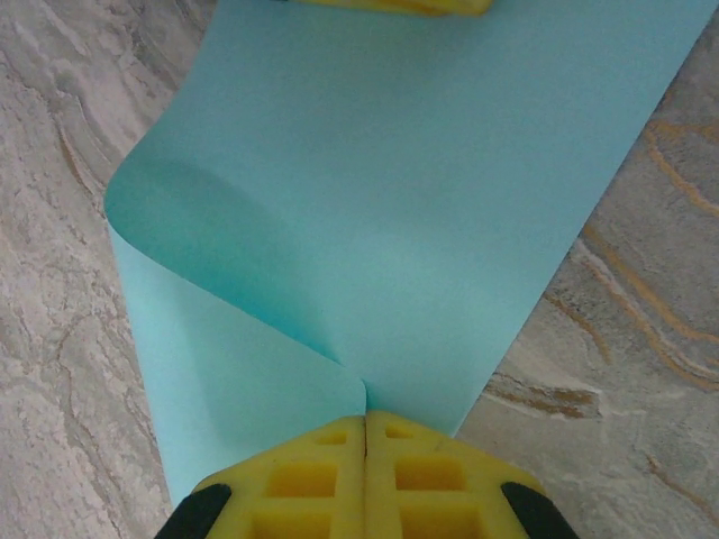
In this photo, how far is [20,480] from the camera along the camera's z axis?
138mm

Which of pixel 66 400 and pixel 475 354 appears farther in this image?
pixel 66 400

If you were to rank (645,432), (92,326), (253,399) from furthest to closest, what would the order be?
(92,326) > (253,399) > (645,432)

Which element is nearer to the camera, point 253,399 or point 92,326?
point 253,399

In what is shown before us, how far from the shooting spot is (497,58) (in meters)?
0.084

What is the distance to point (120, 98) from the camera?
0.392 ft

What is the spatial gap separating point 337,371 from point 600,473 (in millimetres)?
54

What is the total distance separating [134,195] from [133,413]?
0.060 m

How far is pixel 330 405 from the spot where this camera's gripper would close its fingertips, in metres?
0.010

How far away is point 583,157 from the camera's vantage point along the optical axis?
0.080 meters

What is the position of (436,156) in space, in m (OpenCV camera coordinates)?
(0.015, -0.023, 0.089)

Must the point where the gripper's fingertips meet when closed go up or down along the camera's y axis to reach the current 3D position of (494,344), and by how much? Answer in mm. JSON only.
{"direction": "up", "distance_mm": 21}

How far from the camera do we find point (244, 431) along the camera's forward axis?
0.105m

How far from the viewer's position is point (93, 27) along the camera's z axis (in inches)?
4.82

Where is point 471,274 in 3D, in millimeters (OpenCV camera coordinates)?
(22, 1, 87)

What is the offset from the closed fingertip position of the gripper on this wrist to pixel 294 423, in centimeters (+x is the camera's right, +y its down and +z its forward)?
(-1.6, 0.0, 0.7)

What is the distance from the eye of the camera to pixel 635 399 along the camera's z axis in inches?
3.08

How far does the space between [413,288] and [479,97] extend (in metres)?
0.040

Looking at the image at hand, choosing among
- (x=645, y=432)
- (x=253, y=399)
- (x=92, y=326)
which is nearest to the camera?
(x=645, y=432)

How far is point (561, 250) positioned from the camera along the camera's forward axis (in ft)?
0.268

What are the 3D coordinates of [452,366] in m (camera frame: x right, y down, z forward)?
(0.018, 0.019, 0.088)

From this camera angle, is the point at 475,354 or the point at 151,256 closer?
the point at 475,354

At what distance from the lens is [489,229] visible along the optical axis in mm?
85

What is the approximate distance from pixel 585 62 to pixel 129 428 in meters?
0.140

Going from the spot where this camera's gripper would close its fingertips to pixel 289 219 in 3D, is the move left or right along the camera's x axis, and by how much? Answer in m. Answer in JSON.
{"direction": "left", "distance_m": 0.018}

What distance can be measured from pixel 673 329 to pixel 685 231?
0.056ft

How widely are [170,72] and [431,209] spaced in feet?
0.259
